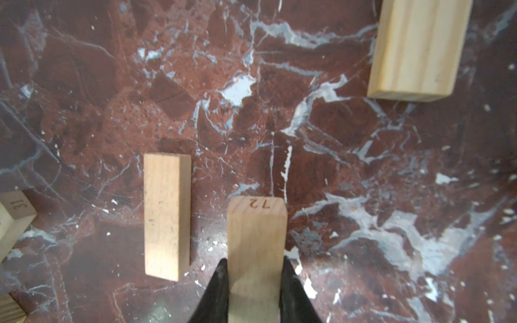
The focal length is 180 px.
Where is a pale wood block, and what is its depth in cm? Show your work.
Location: (257, 214)
Edges: (227, 259), (283, 259)
Size in the image = 283 - 227 = 56 px
True size ≈ 2.4 cm
Distance from the camera = focal length · true size / size in the image = 180 · 2.4 / 56 = 7.7 cm
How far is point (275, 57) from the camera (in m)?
0.105
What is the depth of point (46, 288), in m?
0.163
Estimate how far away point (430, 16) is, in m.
0.077
